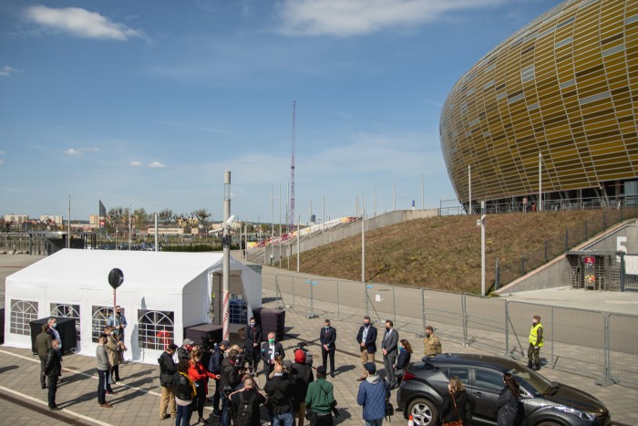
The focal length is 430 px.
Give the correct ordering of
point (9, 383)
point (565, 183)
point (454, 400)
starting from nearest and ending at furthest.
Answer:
point (454, 400)
point (9, 383)
point (565, 183)

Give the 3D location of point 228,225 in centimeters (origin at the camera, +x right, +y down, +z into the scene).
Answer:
(-252, 36, 1176)

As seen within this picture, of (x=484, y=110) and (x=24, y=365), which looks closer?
(x=24, y=365)

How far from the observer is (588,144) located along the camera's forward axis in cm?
4831

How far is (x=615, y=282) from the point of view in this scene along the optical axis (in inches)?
1068

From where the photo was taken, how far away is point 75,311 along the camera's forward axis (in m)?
13.6

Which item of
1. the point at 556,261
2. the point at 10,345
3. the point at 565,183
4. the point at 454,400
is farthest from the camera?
the point at 565,183

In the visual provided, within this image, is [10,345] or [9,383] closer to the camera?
[9,383]

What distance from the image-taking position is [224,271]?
36.9 feet

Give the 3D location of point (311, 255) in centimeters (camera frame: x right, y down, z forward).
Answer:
(-91, 490, 4855)

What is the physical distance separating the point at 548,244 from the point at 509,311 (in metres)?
12.6

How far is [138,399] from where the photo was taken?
32.6ft

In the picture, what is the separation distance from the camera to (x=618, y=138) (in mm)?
45579

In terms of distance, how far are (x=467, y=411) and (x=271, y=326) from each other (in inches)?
354

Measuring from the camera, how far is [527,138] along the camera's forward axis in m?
55.0

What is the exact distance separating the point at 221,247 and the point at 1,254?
30.4 metres

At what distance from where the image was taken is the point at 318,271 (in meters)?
41.1

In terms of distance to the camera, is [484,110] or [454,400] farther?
[484,110]

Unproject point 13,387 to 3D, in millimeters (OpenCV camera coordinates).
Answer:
(-7734, 4404, 10487)

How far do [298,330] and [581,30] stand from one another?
161ft

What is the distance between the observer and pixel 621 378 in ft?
38.5

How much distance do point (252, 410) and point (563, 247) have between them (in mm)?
28700

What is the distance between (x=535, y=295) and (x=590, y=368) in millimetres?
14588
